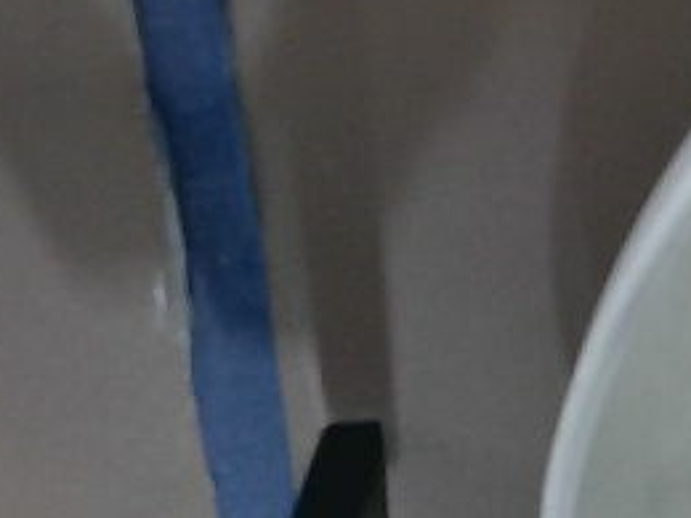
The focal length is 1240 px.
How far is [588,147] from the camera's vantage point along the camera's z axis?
0.424 ft

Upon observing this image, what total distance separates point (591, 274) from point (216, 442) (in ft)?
0.168

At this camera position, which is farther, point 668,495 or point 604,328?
point 668,495

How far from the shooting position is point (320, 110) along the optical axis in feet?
0.413

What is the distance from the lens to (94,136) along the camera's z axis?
0.128 m

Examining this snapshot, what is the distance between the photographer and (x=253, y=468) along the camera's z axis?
0.162 m

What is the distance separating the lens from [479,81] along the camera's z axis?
124 millimetres

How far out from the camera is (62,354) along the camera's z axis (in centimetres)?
14.8

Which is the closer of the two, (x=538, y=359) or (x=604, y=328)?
(x=604, y=328)

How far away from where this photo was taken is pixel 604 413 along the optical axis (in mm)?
125

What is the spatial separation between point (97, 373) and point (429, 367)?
0.038m

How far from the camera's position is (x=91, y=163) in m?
0.130

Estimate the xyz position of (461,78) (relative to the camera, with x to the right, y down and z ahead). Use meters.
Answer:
(0.011, -0.018, 0.123)

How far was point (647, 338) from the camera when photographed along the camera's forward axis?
4.90 inches

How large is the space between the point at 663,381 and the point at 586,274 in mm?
16

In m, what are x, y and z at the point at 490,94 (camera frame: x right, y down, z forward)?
(0.015, -0.017, 0.125)

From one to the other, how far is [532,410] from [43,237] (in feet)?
0.205

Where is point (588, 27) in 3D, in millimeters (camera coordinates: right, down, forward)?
(24, -23, 119)

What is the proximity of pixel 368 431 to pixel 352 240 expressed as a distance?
0.96 inches

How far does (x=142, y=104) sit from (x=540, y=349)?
0.183 ft
